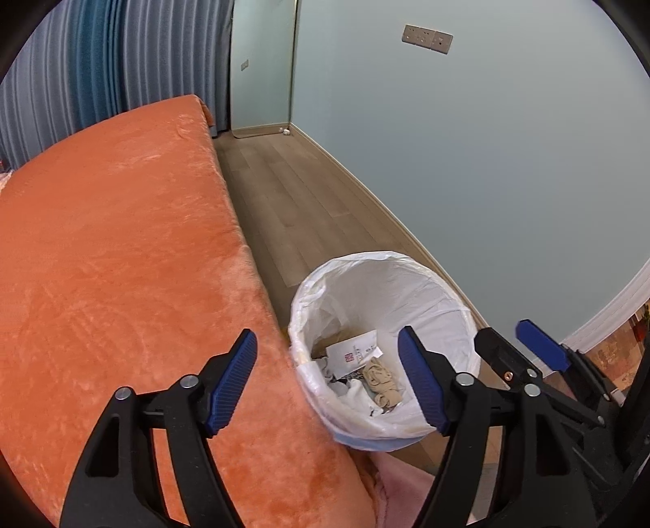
Am I right that the surface at (x=341, y=342) is closer to the camera than the white plastic bag at (x=377, y=284), or not? Reply YES or NO.
NO.
Estimate how far from the lens the surface at (x=516, y=130) is. [cm]
53.7 cm.
What is the depth value of the surface at (x=503, y=242) (cm)?
72.5 cm.
